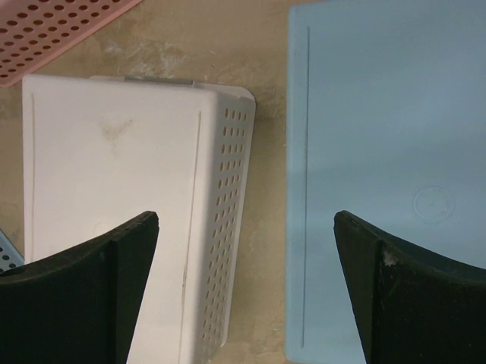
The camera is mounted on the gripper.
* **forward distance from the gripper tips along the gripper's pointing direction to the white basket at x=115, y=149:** 98 millimeters.
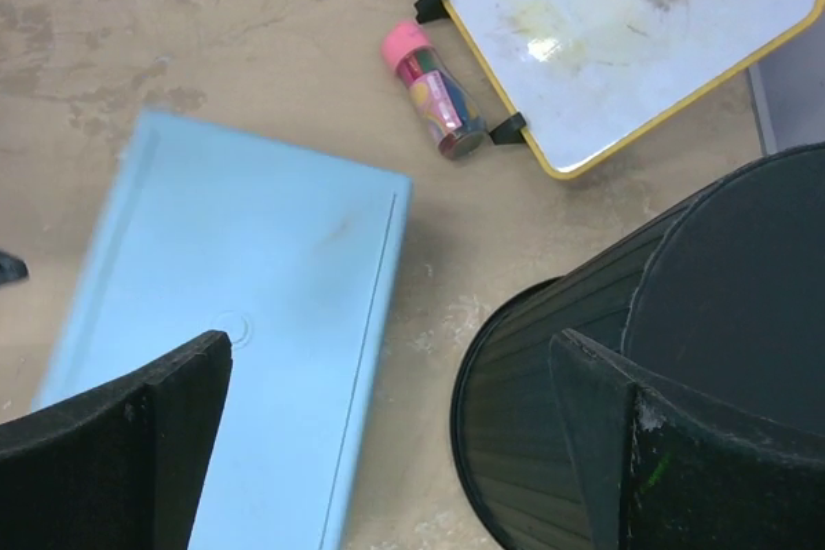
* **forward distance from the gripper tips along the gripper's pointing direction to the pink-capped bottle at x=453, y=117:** 296 millimeters.
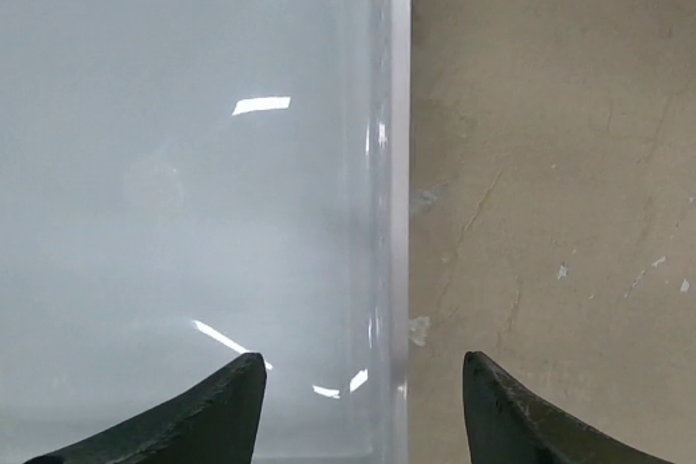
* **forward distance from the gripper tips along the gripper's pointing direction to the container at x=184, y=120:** 130 millimeters.
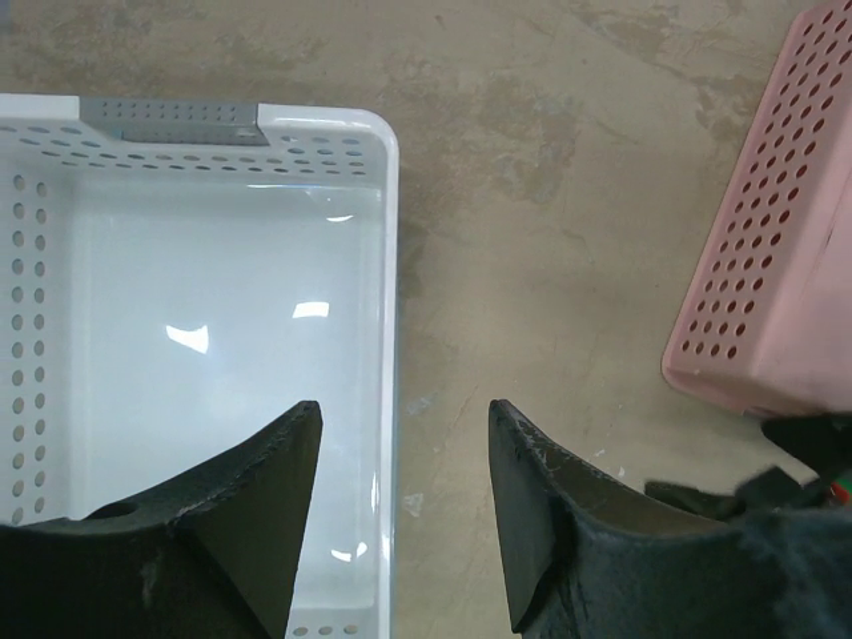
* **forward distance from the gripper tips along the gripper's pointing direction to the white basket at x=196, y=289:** 155 millimeters.
